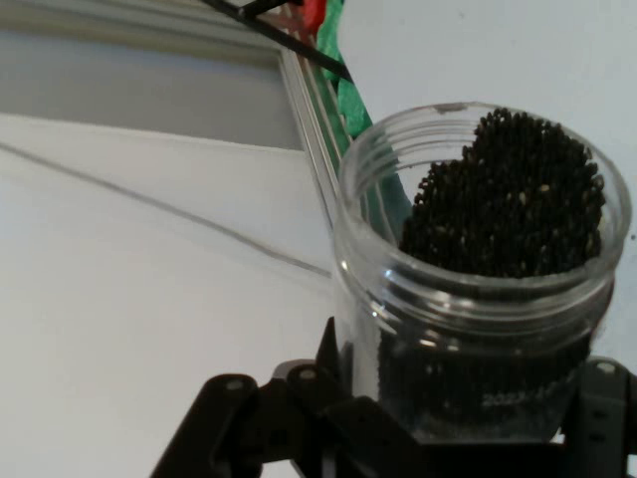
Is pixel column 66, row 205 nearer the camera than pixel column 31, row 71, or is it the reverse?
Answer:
Pixel column 66, row 205
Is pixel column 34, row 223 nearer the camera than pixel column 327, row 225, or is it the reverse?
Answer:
Pixel column 34, row 223
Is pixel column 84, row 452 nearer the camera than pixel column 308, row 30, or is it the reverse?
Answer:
Pixel column 84, row 452
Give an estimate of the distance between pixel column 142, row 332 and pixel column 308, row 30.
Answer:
64.7 centimeters
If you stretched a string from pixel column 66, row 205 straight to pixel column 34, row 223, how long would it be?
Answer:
4.5 centimeters
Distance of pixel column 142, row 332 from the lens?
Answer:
62.8 centimeters
